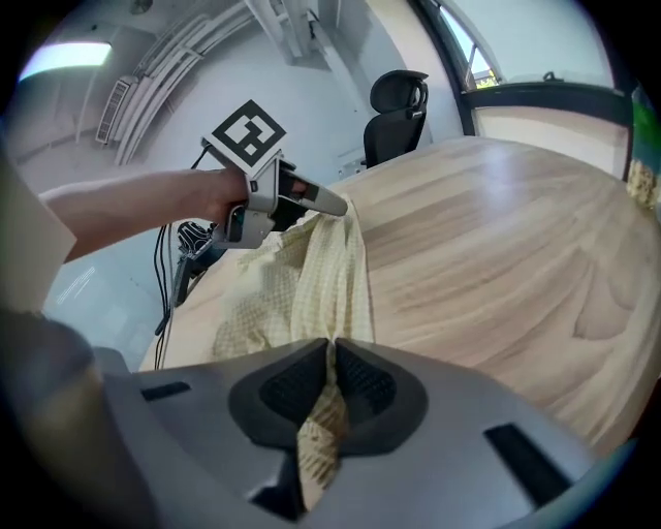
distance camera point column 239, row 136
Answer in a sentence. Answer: The z-distance from the camera to point column 239, row 136 is 4 in.
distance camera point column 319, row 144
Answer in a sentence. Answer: The z-distance from the camera to point column 319, row 144 is 60 in.
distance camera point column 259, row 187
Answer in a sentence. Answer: The z-distance from the camera to point column 259, row 187 is 5 in.
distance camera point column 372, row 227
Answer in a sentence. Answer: The z-distance from the camera to point column 372, row 227 is 8 in.
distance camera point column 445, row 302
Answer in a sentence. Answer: The z-distance from the camera to point column 445, row 302 is 4 in.
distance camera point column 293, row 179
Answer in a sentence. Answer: The z-distance from the camera to point column 293, row 179 is 6 in.
